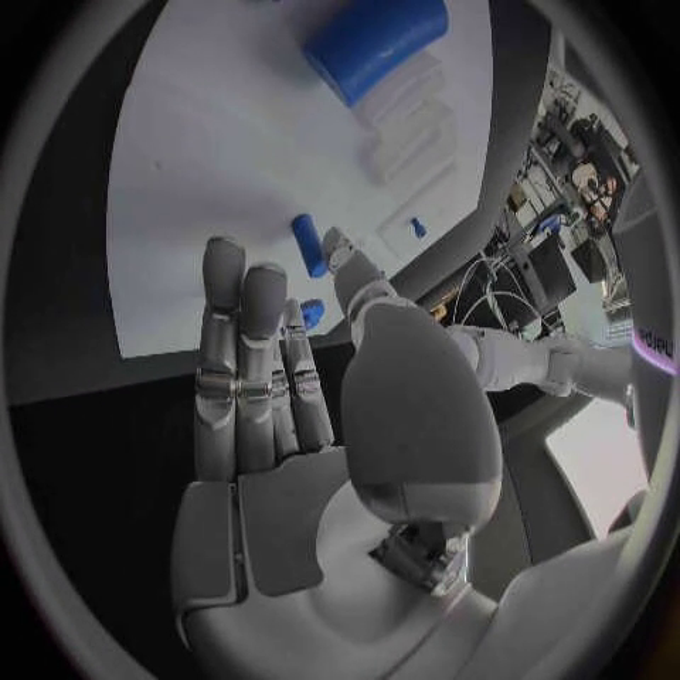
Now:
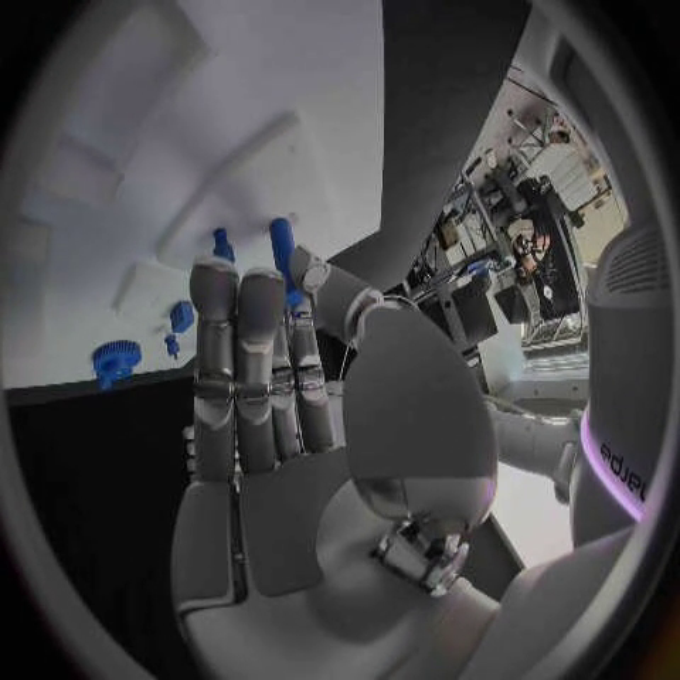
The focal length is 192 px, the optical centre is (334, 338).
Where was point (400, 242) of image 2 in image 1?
[486, 215]
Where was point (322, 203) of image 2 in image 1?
[453, 200]
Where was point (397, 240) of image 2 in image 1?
[484, 213]
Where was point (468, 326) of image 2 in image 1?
[547, 285]
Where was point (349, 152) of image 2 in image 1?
[469, 172]
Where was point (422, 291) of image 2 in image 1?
[499, 256]
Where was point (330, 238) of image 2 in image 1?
[450, 220]
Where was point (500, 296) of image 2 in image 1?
[577, 253]
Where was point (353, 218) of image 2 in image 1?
[464, 205]
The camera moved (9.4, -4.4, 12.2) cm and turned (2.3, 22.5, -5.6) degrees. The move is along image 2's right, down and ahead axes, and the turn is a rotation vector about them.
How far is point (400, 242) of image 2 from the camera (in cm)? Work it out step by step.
In image 1: (486, 215)
Lens distortion: too large to triangulate
Depth ≈ 29.5 cm
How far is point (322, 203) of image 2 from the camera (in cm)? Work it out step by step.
In image 1: (453, 200)
Lens distortion: too large to triangulate
Depth ≈ 13.8 cm
